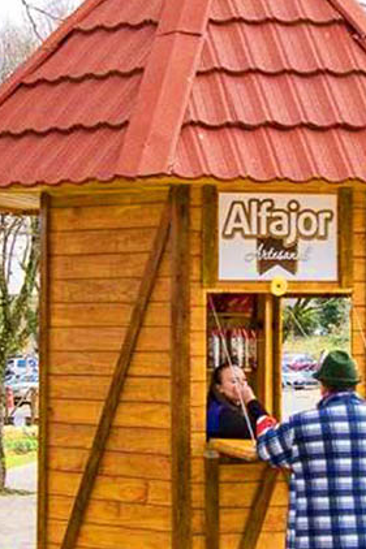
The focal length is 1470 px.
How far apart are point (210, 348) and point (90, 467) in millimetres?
1059

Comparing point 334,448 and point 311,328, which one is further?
point 311,328

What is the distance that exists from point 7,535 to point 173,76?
1004 centimetres

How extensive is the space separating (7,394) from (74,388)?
28.7 metres

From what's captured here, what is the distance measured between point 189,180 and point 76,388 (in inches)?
63.2

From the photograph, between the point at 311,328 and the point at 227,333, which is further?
the point at 311,328

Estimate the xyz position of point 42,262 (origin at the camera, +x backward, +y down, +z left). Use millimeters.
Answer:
(-8662, -73, 827)

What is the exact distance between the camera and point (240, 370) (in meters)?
8.16

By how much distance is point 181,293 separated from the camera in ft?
25.7

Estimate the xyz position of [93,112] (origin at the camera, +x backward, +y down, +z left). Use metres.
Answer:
(-8.15, -0.90, 0.50)

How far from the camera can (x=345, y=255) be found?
8120 millimetres

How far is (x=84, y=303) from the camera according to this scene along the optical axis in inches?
330

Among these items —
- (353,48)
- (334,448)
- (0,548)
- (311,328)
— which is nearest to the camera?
(334,448)

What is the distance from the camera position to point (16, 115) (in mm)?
8567

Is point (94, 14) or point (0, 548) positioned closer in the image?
point (94, 14)

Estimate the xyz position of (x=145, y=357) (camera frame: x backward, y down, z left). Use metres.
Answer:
(-8.01, 0.45, 0.21)

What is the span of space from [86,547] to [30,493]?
1385cm

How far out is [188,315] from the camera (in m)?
7.86

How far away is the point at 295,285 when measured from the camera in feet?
26.4

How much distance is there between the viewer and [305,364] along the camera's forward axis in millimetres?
32241

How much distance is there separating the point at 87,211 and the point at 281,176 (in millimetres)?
1369

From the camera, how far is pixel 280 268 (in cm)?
800

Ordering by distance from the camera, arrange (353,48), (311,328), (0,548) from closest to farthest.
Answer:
1. (353,48)
2. (0,548)
3. (311,328)
